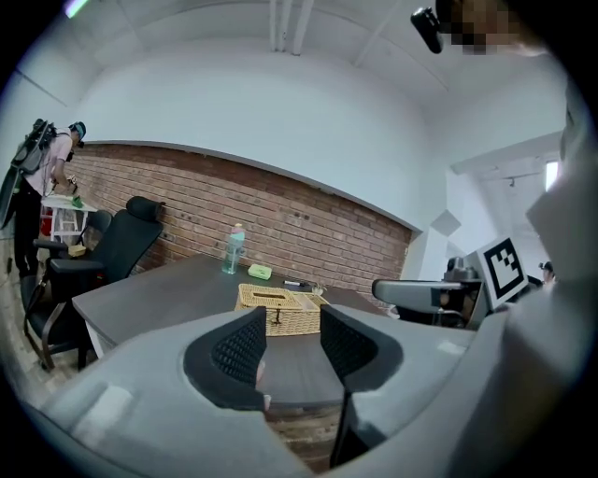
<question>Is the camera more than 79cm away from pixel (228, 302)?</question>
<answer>no</answer>
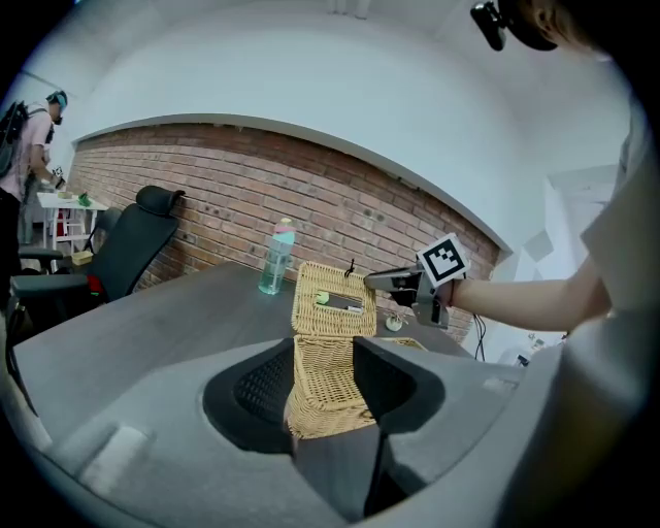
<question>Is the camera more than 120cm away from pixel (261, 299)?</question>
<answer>no</answer>
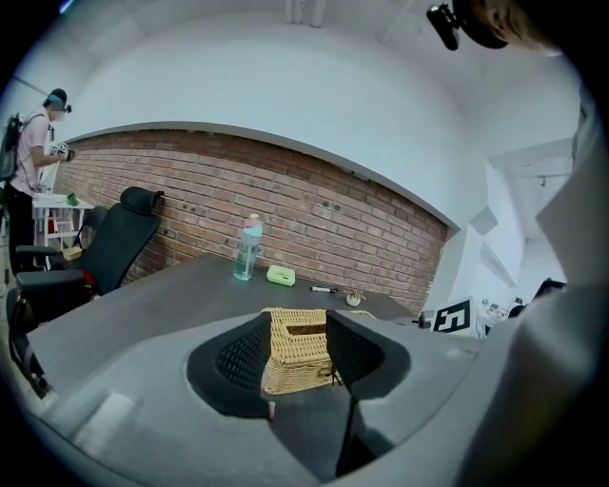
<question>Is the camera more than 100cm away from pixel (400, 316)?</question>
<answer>no</answer>
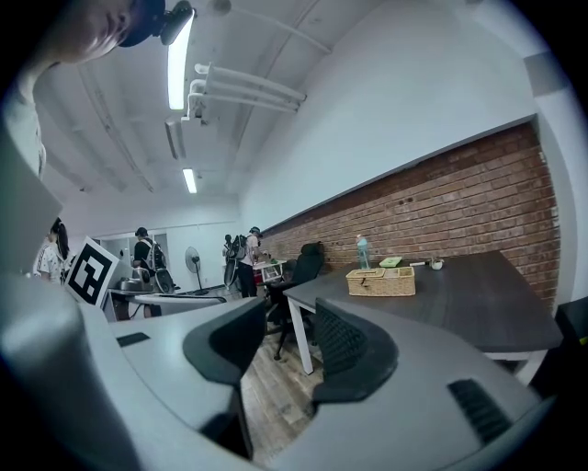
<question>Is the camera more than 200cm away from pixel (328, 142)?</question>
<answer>no</answer>
